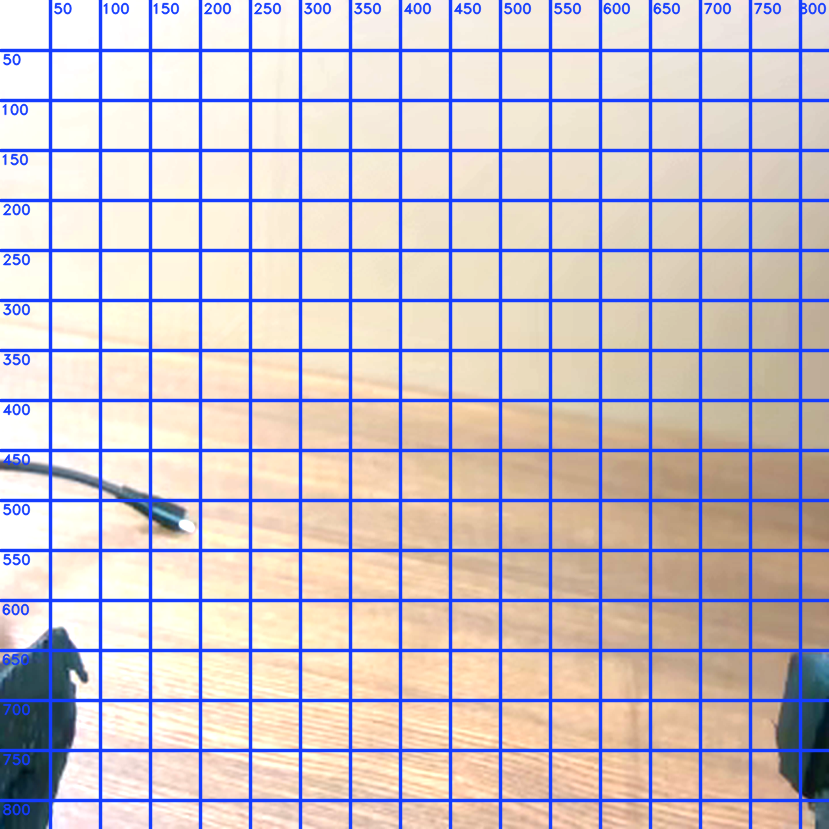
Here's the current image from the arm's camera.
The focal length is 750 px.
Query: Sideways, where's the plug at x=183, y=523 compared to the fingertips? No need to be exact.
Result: 15 centimetres to the left.
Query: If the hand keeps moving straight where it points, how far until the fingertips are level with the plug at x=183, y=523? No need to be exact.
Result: 29 centimetres.
